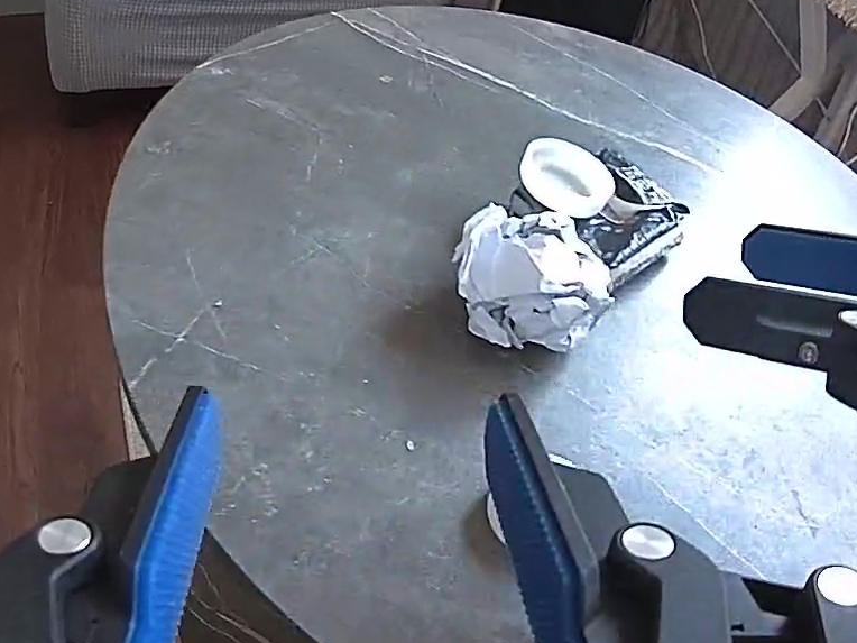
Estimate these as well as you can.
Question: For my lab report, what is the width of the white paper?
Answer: 5.2 cm.

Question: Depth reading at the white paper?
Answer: 21.5 cm.

